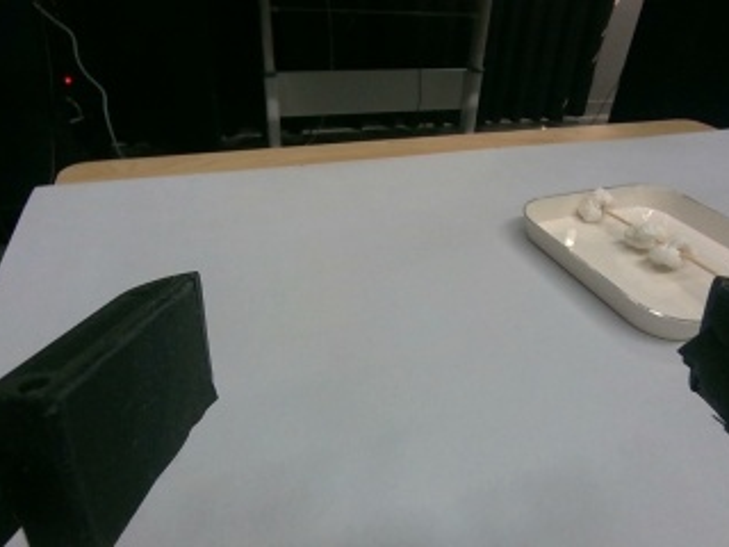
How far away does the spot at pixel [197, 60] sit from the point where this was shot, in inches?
Its depth is about 60.4 inches.
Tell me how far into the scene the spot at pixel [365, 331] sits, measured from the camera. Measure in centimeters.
That's 26.3 centimeters.
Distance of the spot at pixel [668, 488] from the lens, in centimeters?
That's 18.7 centimeters.
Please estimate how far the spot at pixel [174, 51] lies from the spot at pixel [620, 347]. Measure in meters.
I'd say 1.652 meters.
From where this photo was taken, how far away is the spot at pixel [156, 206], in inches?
Approximately 14.6 inches.
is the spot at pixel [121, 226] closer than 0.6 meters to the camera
Yep.
